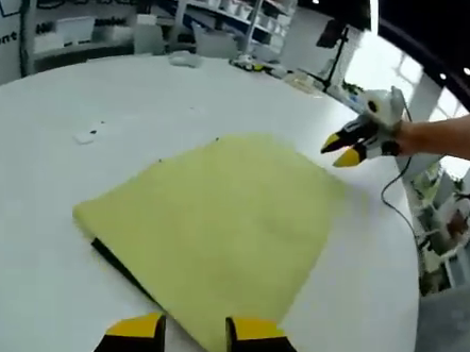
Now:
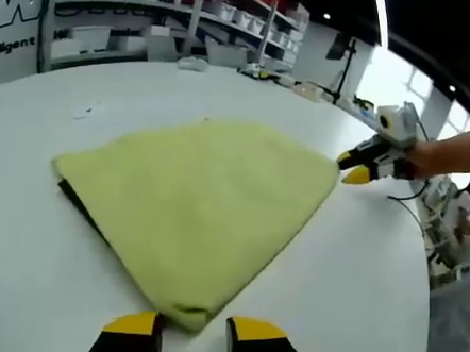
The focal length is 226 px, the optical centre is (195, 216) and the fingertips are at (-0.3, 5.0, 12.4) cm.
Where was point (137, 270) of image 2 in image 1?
[181, 317]
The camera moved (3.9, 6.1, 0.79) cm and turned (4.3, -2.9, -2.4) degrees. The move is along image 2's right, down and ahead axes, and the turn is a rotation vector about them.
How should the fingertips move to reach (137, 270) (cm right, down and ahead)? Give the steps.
In image 1: (181, 317)
Lens distortion: too large to triangulate
Depth ≈ 13.6 cm
Right of the camera ≈ -3.7 cm
Down from the camera ≈ 3.4 cm
Offset = (right, down, depth) − fingertips = (-3.7, 3.4, 13.6) − (-0.3, 5.0, 12.4) = (-3.4, -1.6, 1.2) cm
Between the fingers? maybe
